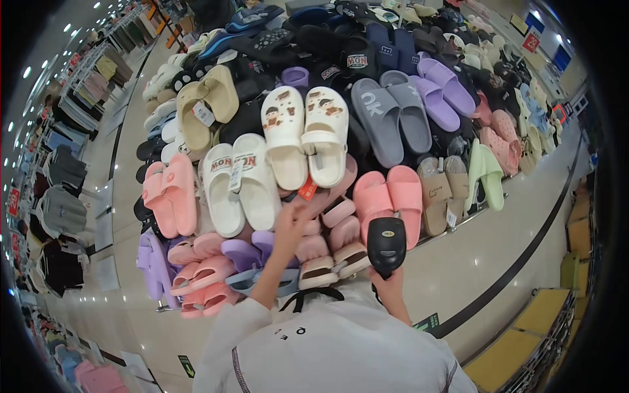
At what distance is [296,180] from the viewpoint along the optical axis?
0.51 meters

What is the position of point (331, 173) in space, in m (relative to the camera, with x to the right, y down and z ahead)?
(0.071, -0.059, 0.487)

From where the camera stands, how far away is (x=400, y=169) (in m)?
0.52

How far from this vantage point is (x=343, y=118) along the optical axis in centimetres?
45.3

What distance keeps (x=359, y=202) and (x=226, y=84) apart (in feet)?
1.66

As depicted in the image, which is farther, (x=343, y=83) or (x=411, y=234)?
(x=343, y=83)

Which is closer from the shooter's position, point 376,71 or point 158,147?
point 376,71

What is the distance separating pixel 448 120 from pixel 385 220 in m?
0.45

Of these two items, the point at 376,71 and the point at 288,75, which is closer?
the point at 376,71

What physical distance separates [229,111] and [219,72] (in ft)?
0.50

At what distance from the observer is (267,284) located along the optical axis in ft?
1.17

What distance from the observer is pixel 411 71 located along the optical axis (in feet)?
1.72

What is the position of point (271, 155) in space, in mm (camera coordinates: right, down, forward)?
(-78, -106, 496)

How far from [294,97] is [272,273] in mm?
398

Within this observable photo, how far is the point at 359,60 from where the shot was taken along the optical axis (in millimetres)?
500

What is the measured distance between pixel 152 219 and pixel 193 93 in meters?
0.44

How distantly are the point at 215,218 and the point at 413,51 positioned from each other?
876 mm

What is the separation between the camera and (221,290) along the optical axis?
0.49 meters

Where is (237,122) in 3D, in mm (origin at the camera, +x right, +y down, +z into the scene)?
(-215, -247, 603)

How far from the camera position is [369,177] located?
1.823 ft

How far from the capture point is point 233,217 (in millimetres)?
516
